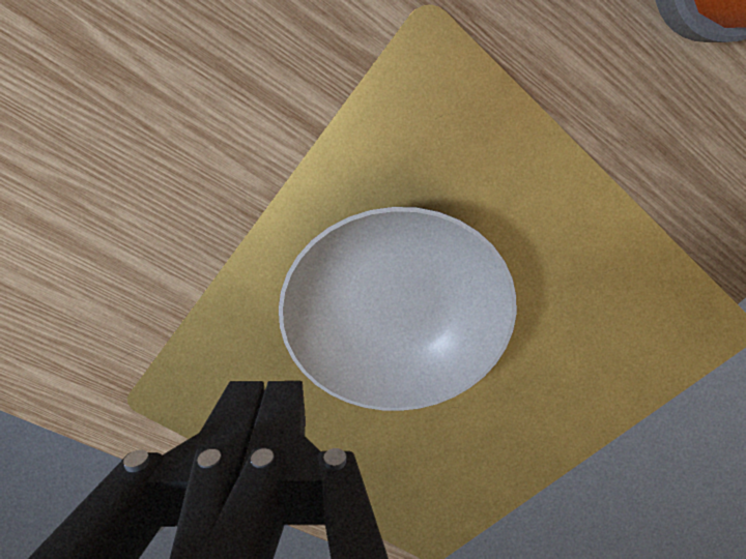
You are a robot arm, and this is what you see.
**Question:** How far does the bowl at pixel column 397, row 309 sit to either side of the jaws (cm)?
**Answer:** 5.1 to the right

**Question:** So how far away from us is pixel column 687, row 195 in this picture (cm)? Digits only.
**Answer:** 34.1

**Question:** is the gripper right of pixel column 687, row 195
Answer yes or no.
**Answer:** No

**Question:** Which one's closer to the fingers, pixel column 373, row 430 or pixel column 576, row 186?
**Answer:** pixel column 576, row 186

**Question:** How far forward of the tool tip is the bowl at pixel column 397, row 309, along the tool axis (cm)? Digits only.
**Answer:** 22.9

